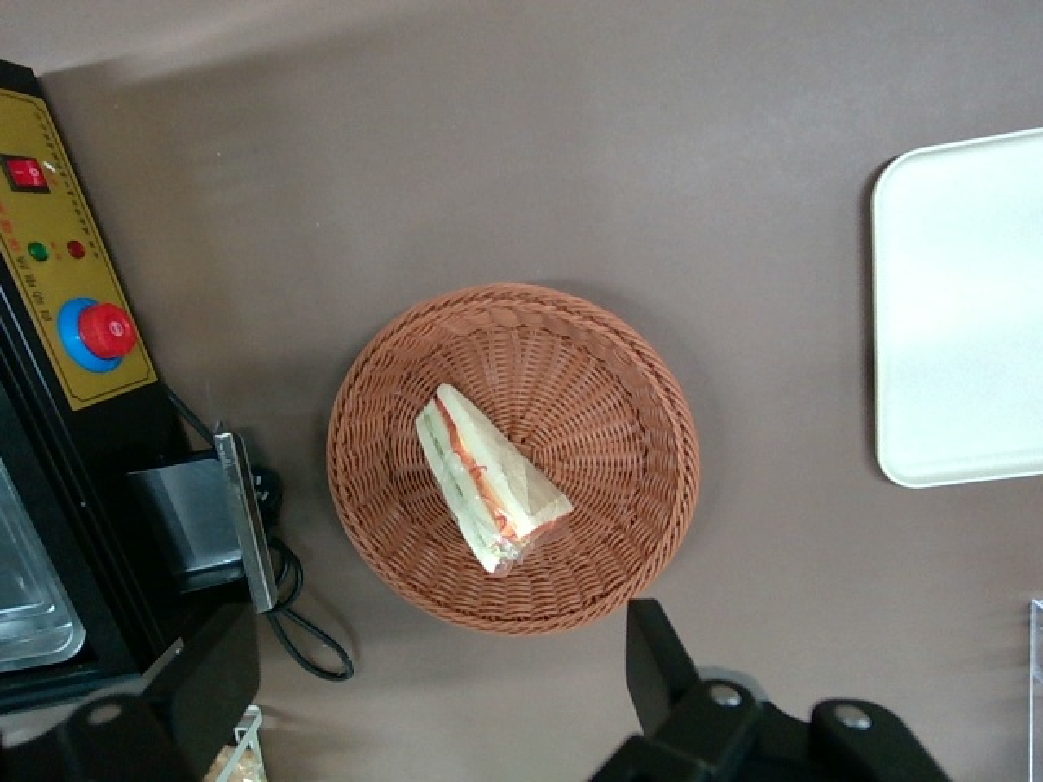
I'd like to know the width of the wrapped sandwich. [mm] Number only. 69
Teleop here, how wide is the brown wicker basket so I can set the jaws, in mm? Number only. 287
